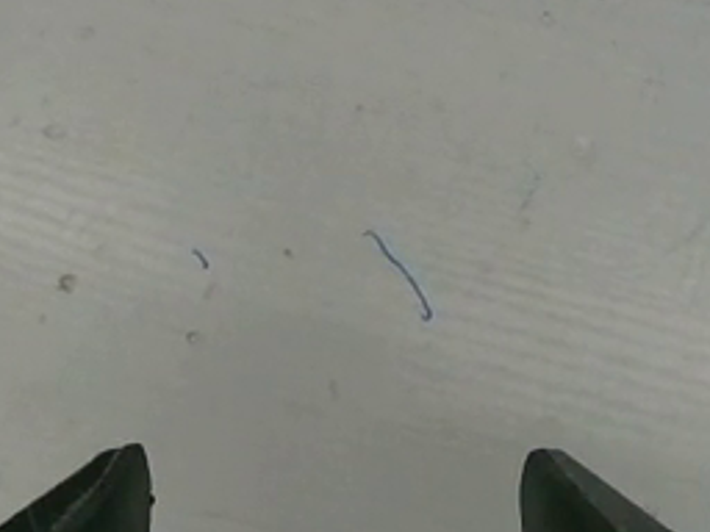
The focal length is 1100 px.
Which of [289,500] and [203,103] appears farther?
[203,103]

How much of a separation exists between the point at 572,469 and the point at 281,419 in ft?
0.359

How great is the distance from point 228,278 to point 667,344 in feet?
0.314

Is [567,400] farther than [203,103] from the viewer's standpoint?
No

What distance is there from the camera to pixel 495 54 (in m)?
0.248

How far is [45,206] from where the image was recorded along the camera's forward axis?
24.9 centimetres

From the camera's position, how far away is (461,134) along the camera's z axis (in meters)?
0.245

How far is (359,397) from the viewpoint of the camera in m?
0.234

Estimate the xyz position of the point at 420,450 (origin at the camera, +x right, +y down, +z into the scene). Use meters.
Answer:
(0.014, 0.039, 0.231)

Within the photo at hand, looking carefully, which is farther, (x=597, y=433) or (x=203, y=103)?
(x=203, y=103)

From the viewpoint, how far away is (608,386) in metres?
0.230

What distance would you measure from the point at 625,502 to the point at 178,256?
0.144 m

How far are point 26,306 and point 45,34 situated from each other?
0.211 feet

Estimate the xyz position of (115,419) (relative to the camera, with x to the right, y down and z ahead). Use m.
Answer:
(-0.053, 0.034, 0.237)

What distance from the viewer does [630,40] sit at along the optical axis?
24.6 centimetres

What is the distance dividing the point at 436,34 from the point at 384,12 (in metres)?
0.013

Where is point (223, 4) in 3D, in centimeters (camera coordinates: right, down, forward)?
(-3.0, -6.0, 25.6)

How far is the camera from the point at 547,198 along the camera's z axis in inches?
9.46

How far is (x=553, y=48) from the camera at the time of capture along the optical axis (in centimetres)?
24.8

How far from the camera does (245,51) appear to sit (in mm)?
253

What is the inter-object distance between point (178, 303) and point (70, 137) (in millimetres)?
47
